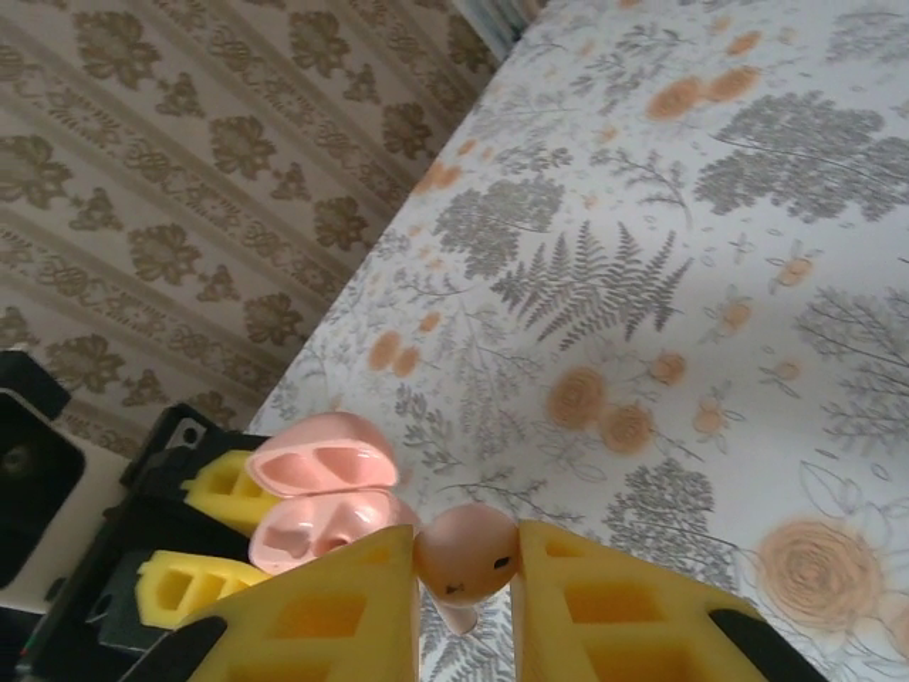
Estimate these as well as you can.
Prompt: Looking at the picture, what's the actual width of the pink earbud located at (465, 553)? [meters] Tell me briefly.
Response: Just about 0.014 metres.

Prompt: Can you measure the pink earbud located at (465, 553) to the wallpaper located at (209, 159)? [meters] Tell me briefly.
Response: 0.609 metres or so.

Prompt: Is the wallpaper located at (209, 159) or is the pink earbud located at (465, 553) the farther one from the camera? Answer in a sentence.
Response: My answer is the wallpaper.

